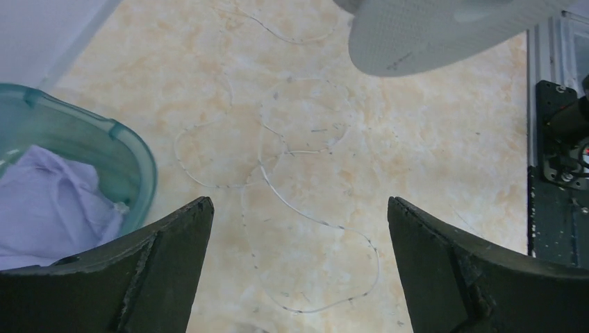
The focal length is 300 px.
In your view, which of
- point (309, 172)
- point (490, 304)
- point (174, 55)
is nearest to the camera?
point (490, 304)

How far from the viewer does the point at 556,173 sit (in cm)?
46.2

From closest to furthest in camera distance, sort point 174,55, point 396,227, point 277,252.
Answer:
point 396,227, point 277,252, point 174,55

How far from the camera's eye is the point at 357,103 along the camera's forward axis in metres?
0.47

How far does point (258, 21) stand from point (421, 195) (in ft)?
1.26

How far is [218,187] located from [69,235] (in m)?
0.16

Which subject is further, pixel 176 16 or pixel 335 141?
pixel 176 16

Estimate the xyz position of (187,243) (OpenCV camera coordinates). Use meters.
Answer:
(-0.043, 0.030, 0.116)

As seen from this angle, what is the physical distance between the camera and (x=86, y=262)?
0.07 metres

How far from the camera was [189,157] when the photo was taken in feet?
1.32

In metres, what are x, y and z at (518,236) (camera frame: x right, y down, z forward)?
(0.313, 0.101, 0.424)

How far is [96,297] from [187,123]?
1.257 feet

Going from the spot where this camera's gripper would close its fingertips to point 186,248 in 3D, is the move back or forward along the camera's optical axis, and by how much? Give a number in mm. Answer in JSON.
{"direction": "back", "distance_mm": 35}

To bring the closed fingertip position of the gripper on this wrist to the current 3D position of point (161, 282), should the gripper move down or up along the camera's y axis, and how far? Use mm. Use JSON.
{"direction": "down", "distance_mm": 18}

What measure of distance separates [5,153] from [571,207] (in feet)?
2.53

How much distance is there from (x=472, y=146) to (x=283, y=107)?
305 millimetres

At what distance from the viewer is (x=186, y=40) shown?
0.47 metres

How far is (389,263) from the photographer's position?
387 millimetres

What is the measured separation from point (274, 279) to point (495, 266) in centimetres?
32.1

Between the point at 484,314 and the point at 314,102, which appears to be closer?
the point at 484,314

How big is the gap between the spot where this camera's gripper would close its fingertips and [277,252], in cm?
24.2

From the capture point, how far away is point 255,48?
19.04 inches

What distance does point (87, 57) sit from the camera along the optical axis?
43.8 cm

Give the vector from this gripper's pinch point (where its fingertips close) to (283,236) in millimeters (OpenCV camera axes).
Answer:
(-20, 70, 232)

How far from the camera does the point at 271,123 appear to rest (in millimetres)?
438

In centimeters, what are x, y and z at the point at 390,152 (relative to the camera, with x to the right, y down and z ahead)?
(13.5, -2.0, 44.6)

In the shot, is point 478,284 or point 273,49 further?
point 273,49
